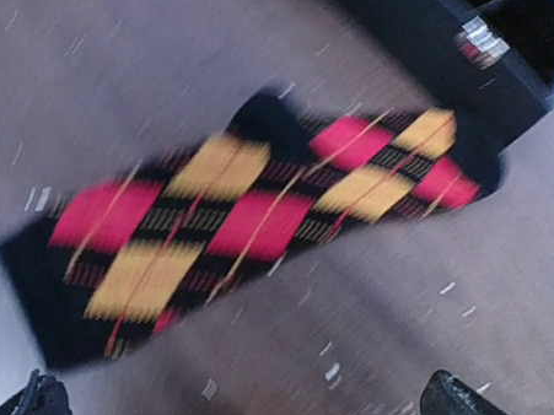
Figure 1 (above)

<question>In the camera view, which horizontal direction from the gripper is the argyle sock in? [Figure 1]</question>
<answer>Left.</answer>
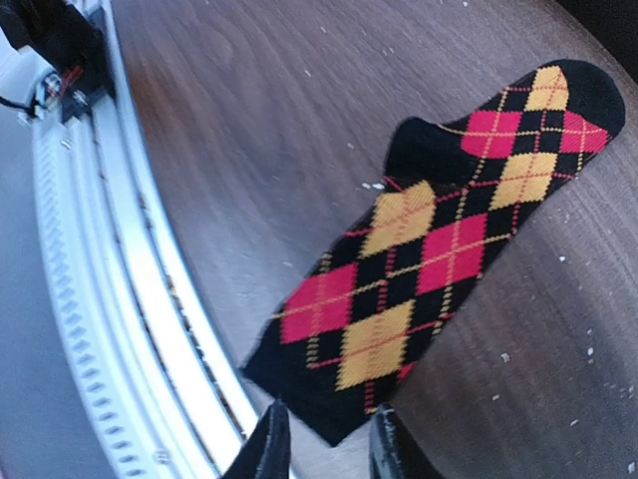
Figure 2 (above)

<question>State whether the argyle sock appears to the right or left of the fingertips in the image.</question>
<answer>Right.</answer>
